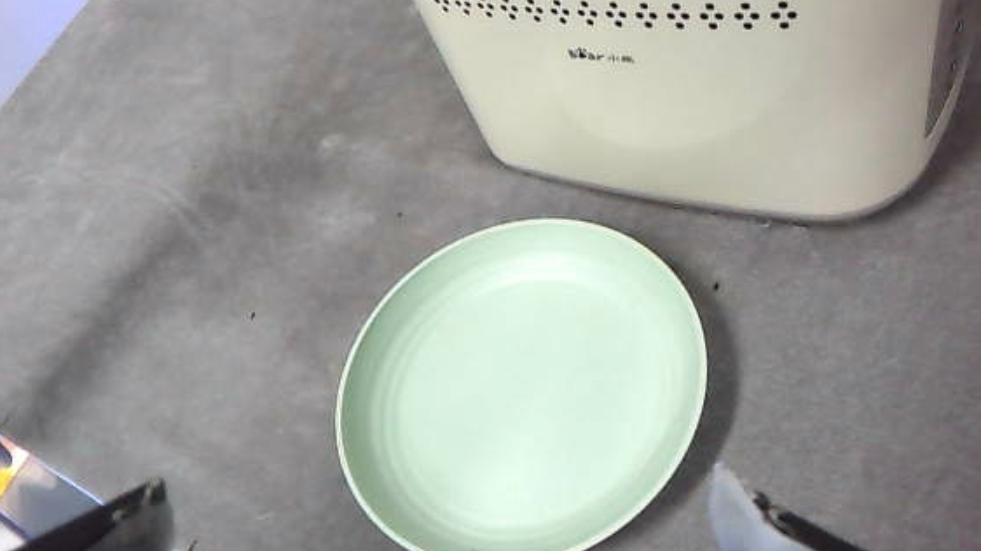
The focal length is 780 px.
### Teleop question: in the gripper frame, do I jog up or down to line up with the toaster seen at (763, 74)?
up

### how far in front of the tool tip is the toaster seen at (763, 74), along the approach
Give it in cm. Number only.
21.9

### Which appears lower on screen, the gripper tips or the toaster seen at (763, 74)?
The gripper tips.

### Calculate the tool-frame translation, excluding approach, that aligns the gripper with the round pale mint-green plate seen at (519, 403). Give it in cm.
3.7 right, then 10.4 down

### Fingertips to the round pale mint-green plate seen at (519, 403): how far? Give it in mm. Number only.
283

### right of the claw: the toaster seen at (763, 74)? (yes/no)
Yes.

